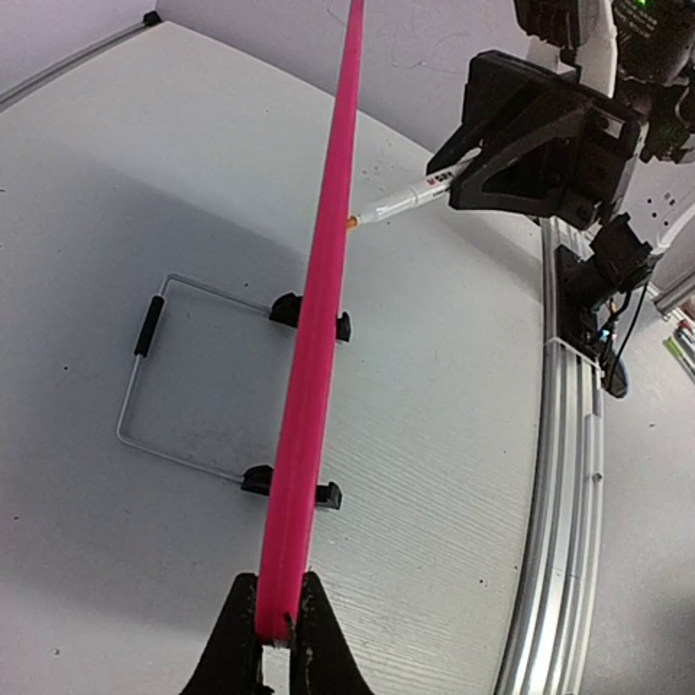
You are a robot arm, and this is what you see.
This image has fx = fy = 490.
After rotating this photo by 360 degrees, is the pink bar at (x=285, y=549) to the right or left of the marker at (x=433, y=187)?
A: right
B: left
B
Cutting a taut straight cable from the camera to each object, which object, the pink bar at (x=285, y=549) or the marker at (x=433, y=187), gets the longer cable?
A: the marker
B: the pink bar
A
Sliding the marker at (x=433, y=187) straight sideways in the image until it meets the pink bar at (x=285, y=549), which direction would it travel: left or right?
A: right
B: left
B
Would a line sliding down from the top of the photo reach the pink bar at (x=285, y=549) before the marker at (x=433, y=187)?
A: yes
B: no
B
